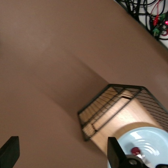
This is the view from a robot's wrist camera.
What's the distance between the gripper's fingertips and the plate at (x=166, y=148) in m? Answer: 0.344 m
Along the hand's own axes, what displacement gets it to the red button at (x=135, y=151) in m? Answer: right by 0.161 m, down by 0.106 m, forward by 0.186 m
